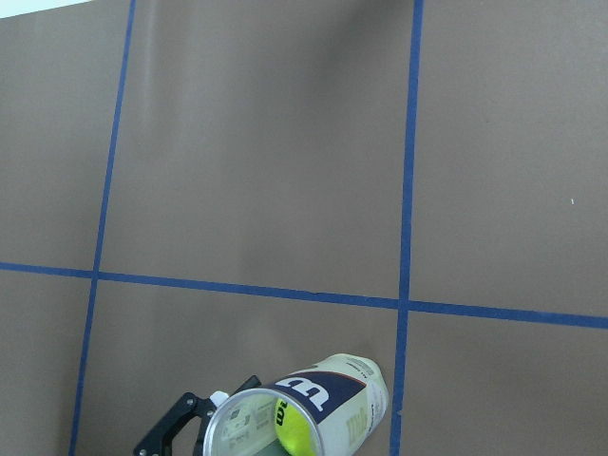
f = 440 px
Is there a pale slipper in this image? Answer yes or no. no
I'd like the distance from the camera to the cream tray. no cream tray in this image
distance camera the ball 32.8 cm
What's the depth of pixel (x=291, y=224) in this frame? 49.3 cm
